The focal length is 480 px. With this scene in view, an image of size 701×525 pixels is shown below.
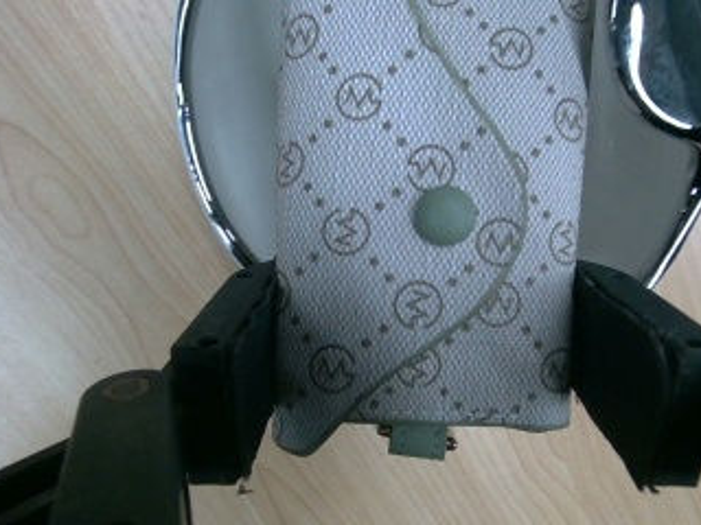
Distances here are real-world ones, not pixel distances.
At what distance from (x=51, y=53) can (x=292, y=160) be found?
12.9 centimetres

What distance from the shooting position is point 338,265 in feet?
0.28

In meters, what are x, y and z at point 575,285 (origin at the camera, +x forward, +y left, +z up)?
(0.087, -0.042, -0.004)

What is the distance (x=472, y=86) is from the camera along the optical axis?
0.08m

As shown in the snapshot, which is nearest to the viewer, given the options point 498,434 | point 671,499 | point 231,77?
point 231,77

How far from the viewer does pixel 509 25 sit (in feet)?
0.27

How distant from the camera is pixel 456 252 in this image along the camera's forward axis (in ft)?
0.27

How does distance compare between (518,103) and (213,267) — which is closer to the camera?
(518,103)

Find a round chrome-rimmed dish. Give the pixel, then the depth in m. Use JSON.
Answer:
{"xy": [204, 165], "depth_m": 0.118}

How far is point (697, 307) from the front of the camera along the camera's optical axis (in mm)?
252

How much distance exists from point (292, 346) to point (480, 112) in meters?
0.05

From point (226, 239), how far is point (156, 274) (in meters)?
0.08

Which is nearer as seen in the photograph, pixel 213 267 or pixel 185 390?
pixel 185 390

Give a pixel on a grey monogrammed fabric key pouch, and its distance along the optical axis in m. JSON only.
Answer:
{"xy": [428, 197], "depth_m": 0.083}

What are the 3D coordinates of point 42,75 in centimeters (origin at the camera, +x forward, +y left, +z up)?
(16.5, 10.2, 6.3)

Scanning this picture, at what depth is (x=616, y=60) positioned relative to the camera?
85mm

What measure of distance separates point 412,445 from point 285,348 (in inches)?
1.17

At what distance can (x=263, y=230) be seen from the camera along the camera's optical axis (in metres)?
0.12

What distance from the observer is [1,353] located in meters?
0.18
